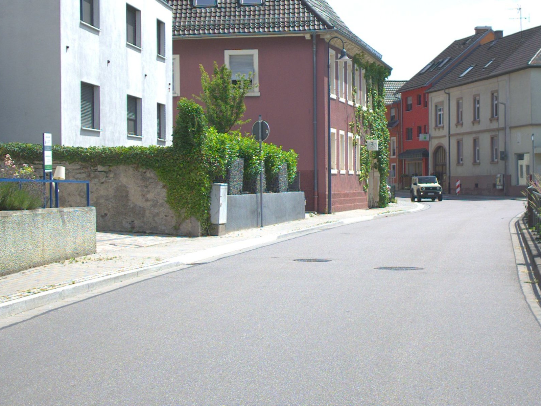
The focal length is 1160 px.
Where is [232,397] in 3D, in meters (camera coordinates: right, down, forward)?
(-0.26, 1.32, 7.94)

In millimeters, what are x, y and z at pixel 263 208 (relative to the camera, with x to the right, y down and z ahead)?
(-186, 145, 33185)

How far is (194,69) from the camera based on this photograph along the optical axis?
154ft

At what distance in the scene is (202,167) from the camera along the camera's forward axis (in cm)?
2776

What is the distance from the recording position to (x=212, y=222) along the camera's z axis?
28011 millimetres

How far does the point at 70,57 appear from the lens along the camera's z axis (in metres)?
29.8

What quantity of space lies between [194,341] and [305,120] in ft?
119

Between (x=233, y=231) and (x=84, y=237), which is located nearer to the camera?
(x=84, y=237)

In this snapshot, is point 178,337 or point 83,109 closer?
point 178,337

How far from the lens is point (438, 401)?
790cm

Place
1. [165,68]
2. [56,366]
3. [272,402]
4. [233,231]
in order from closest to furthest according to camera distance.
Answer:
[272,402] < [56,366] < [233,231] < [165,68]

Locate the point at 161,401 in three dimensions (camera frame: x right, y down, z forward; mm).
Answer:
(-733, 1326, 7814)

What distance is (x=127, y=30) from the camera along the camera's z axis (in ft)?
115

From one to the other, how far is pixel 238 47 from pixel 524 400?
39784 mm

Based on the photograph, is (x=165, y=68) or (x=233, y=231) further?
(x=165, y=68)

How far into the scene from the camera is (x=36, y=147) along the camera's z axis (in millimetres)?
27448

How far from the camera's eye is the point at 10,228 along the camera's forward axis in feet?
51.3

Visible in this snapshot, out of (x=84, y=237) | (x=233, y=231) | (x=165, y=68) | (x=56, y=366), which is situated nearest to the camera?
(x=56, y=366)

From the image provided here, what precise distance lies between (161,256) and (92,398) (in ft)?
40.4

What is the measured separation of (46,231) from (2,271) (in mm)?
2258

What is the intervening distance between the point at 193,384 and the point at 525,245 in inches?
708

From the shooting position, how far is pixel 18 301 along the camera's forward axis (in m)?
12.8

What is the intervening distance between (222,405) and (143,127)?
30.4m
